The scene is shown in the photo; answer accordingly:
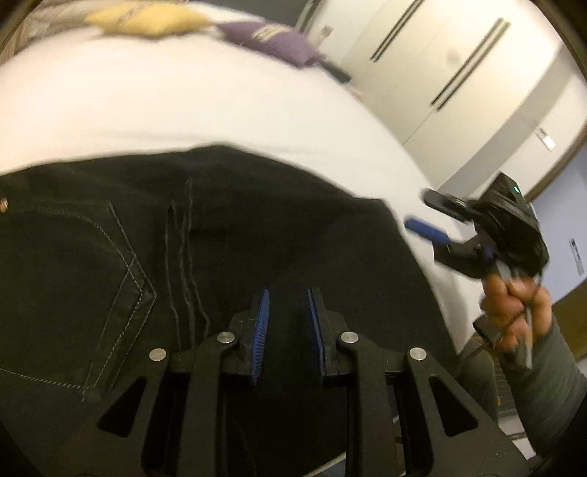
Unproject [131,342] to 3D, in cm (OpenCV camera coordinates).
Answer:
(-8.3, 5.5, 8.7)

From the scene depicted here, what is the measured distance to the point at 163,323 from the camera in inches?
3.96

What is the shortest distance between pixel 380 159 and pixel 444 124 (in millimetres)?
1266

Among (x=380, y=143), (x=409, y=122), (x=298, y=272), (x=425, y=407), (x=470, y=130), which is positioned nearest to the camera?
(x=425, y=407)

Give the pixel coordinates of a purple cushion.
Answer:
(275, 40)

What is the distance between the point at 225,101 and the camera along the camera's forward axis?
296mm

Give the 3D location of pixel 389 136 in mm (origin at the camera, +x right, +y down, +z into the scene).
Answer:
(314, -320, 627)

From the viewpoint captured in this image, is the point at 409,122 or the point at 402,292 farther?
the point at 409,122

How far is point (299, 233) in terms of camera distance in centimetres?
17.4

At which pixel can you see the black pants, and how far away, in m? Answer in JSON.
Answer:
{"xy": [220, 235], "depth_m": 0.145}

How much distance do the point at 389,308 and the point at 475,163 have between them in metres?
1.558

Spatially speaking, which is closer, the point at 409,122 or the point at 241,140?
the point at 241,140

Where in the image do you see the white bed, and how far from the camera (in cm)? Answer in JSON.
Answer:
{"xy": [183, 102], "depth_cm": 25.0}

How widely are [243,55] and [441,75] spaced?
1.534m

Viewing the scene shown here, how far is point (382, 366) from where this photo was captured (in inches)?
2.42

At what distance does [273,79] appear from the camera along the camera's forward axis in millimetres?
455

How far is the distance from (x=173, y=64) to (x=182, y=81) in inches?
4.32

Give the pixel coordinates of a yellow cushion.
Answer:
(146,18)

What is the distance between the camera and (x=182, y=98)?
10.09 inches

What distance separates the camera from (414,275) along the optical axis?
200 millimetres

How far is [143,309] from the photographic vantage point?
0.326ft
